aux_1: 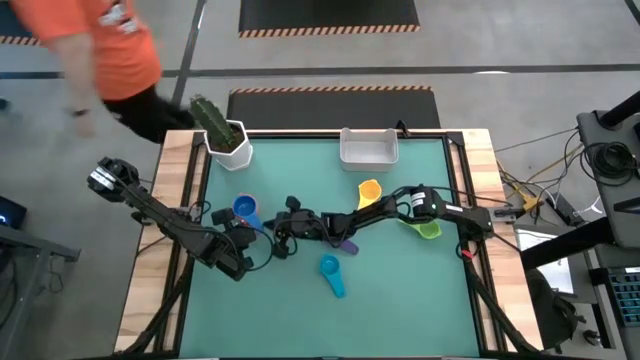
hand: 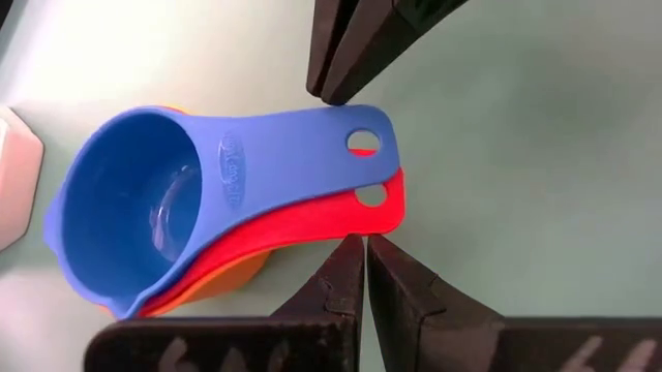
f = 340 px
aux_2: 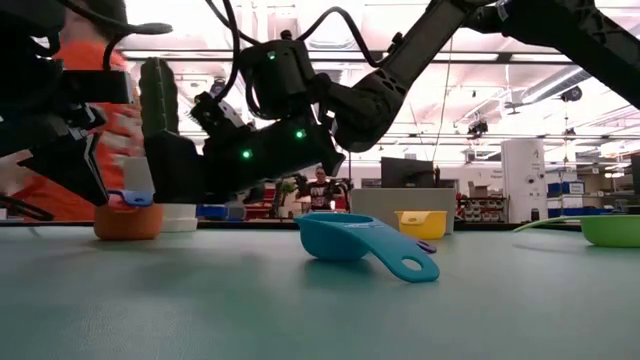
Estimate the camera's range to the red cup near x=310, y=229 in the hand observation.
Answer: 10.9 centimetres, roughly.
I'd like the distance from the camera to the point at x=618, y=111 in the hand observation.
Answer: The point at x=618, y=111 in the hand observation sits about 13.1 centimetres away.
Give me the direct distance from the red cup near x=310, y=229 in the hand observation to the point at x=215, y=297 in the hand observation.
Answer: ~9.7 centimetres
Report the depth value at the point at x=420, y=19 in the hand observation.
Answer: About 10.0 centimetres from the camera.
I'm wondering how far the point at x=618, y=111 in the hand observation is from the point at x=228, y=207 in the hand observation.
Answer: approx 15.3 centimetres
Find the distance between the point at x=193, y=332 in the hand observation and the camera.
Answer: Maybe 3.5 centimetres.
